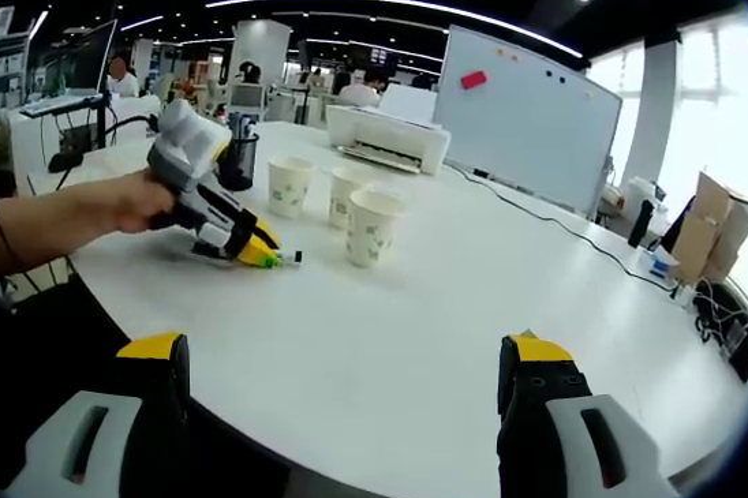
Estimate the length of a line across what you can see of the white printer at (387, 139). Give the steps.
Physical span ~ 41.5 cm
Opposite edges: (328, 124), (446, 155)
Span in the image = sqrt((446 - 328)**2 + (155 - 124)**2) = 122 px
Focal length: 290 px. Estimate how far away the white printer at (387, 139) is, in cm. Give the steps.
Distance from the camera = focal length * physical span / span in the image = 290 * 41.5 / 122 = 98.6 cm
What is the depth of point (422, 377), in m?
0.216
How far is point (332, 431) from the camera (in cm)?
15.8
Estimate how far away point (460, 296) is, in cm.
33.7
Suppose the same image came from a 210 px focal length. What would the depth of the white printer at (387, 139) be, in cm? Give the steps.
Distance from the camera = focal length * physical span / span in the image = 210 * 41.5 / 122 = 71.4 cm
